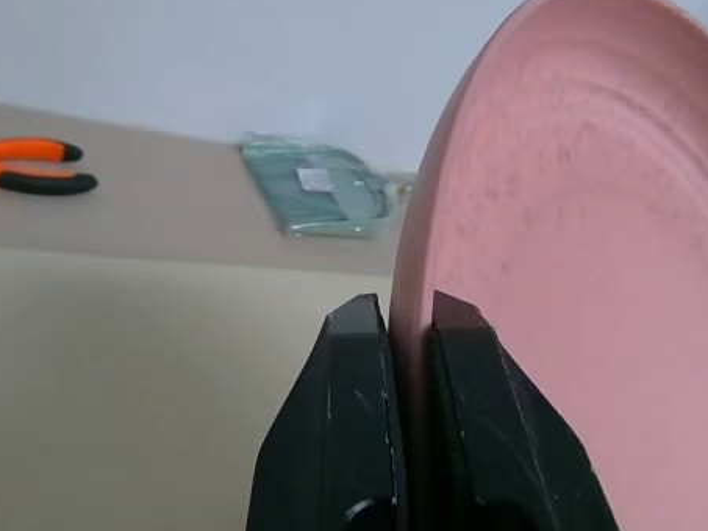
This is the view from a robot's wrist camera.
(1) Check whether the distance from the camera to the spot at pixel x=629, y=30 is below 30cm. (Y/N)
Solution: Y
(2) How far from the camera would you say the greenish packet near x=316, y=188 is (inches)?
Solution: 23.9in
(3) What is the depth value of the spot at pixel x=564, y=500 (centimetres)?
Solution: 6.1cm
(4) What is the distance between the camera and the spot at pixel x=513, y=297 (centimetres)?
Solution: 13.3cm
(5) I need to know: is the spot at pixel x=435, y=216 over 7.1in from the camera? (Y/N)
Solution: N
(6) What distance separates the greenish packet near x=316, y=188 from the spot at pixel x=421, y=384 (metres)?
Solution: 0.538m
